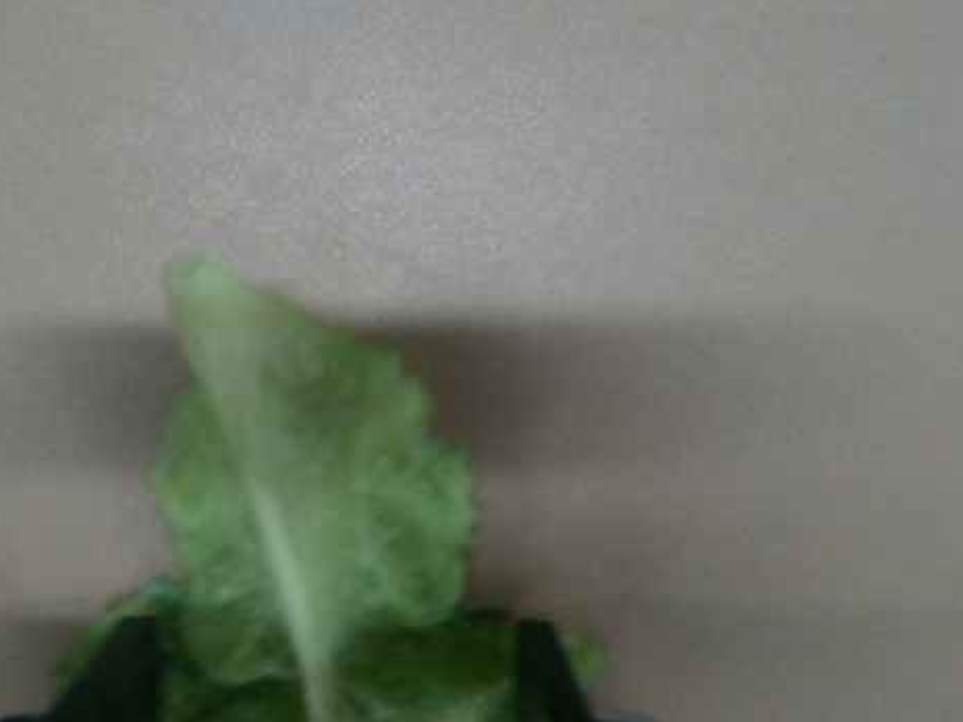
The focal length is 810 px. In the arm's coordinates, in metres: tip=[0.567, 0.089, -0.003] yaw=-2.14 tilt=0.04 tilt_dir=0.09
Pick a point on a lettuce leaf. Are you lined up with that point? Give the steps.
Lettuce leaf: pixel (339, 718)
Going straight down, the gripper lands at: (340, 656)
Error right in the picture ≈ 0.002 m
Error up in the picture ≈ -0.003 m
Picture right, in the arm's axes = (cos(yaw), sin(yaw)) = (cos(-2.14), sin(-2.14)) = (-0.539, -0.842)
Picture up, in the arm's axes = (-sin(yaw), cos(yaw)) = (0.842, -0.539)
Move = error right × picture right + error up × picture up = 0.002 × (-0.539, -0.842) + (-0.003) × (0.842, -0.539) = (-0.004, 0.000) m
New position = tip + move = (0.567, 0.089) + (-0.004, 0.000) = (0.563, 0.089) m
Distance to move = √((-0.004)² + 0.000²) = 0.004 m
Lined up (within 0.02 m)? 0.004 < 0.02, so yes
